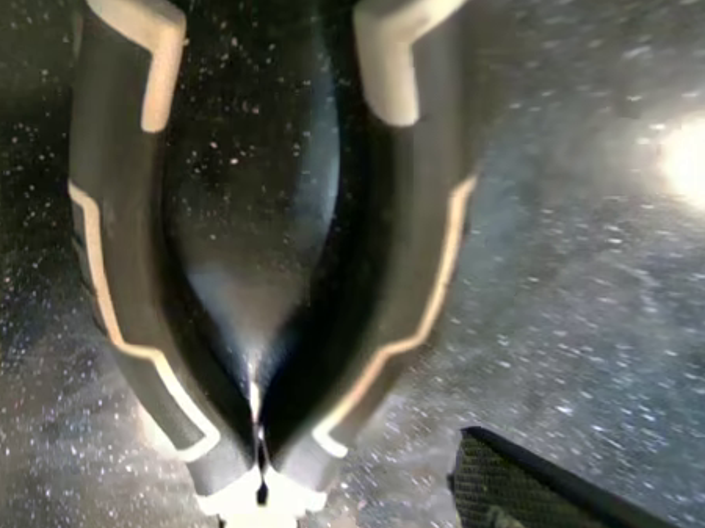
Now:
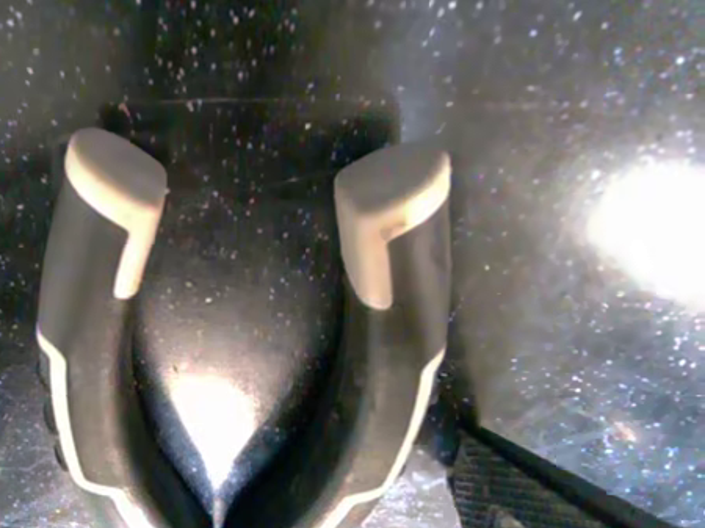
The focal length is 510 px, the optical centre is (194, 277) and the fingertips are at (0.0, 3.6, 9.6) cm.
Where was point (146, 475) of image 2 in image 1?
[183, 340]
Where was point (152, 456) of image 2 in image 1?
[188, 325]
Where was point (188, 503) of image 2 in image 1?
[226, 380]
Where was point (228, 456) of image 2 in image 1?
[263, 335]
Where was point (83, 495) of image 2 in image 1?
[123, 370]
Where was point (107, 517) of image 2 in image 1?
[148, 383]
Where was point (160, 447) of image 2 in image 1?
[195, 326]
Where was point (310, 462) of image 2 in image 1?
[343, 326]
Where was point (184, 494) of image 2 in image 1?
[220, 372]
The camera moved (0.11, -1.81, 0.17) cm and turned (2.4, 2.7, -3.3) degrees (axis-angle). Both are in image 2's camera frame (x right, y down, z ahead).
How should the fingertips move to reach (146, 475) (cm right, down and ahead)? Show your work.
In image 1: (183, 340)
Lens distortion: small
Corrected for the turn = (183, 340) rotated by (-2.4, -2.7, 3.3) degrees = (155, 361)
Shift in y = 361 - 475 = -114 px
Pixels from centre = 361 - 277 = 84 px
Depth = (focal length · move down - pixels from centre · move ahead) / shift = (510 · (-1.81) - 84 · 0.17) / (-114) = (-923.1 - 14.28) / (-114) = -937.38 / (-114) = 8.2 cm
Right of the camera = (x - centre x) · depth / focal length = (146 - 194) · 8.2 / 510 = -0.8 cm
Down from the camera = (y - centre y) · depth / focal length = (475 - 277) · 8.2 / 510 = 3.2 cm
From the fingertips = (right, down, depth) - fingertips = (-0.8, 3.2, 8.2) - (0.0, 3.6, 9.6) = (-0.8, -0.4, -1.4) cm
Between the fingers? yes
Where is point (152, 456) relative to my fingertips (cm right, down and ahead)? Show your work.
In image 1: (188, 325)
Lens distortion: small
Corrected for the turn = (188, 325) rotated by (-2.4, -2.7, 3.3) degrees = (160, 346)
Shift in y = 346 - 456 = -110 px
Pixels from centre = 346 - 277 = 69 px
Depth = (focal length · move down - pixels from centre · move ahead) / shift = (510 · (-1.81) - 69 · 0.17) / (-110) = (-923.1 - 11.73) / (-110) = -934.83 / (-110) = 8.5 cm
Right of the camera = (x - centre x) · depth / focal length = (152 - 194) · 8.5 / 510 = -0.7 cm
Down from the camera = (y - centre y) · depth / focal length = (456 - 277) · 8.5 / 510 = 3.0 cm
From the fingertips = (right, down, depth) - fingertips = (-0.7, 3.0, 8.5) - (0.0, 3.6, 9.6) = (-0.7, -0.6, -1.1) cm
Between the fingers? maybe
